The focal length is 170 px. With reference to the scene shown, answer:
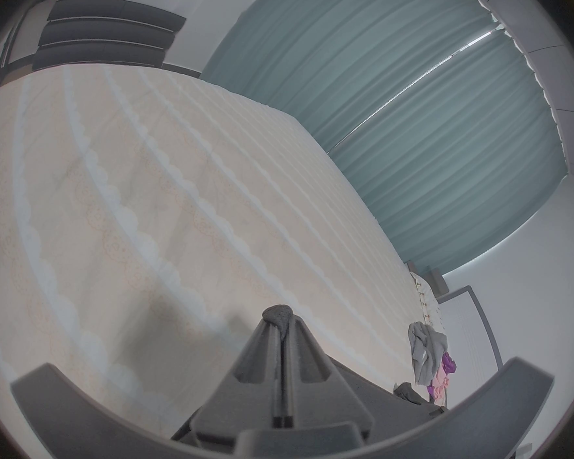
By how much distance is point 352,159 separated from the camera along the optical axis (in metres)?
1.314

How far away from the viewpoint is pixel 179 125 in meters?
0.205

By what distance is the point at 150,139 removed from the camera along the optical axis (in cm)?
15.7

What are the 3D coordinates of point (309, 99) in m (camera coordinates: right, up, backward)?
(0.195, 1.111, -1.219)

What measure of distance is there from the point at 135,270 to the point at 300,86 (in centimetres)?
168.7

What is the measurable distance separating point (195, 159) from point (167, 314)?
18.7 cm

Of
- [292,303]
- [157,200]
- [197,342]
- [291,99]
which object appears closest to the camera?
[197,342]

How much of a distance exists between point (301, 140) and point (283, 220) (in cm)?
59.6

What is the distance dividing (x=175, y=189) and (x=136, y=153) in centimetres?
6.5

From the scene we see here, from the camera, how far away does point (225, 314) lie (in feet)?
0.433

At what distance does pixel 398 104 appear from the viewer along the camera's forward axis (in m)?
0.980

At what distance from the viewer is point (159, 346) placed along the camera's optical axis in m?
0.084

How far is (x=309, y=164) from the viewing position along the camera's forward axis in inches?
22.22

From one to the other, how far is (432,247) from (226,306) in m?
1.970

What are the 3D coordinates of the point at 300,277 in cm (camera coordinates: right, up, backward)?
(1.9, -6.6, -22.7)

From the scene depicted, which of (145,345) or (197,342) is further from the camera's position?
(197,342)

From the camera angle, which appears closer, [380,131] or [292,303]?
[292,303]

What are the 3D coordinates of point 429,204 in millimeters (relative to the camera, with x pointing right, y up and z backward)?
(1261, 227, -1219)

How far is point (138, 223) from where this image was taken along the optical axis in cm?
11.3

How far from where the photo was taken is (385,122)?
3.571 ft

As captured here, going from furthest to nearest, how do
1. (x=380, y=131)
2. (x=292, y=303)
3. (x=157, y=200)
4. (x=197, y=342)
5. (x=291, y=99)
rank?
(x=291, y=99) → (x=380, y=131) → (x=292, y=303) → (x=157, y=200) → (x=197, y=342)

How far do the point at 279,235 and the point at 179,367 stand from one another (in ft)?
0.632

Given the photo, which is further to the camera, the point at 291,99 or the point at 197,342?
the point at 291,99
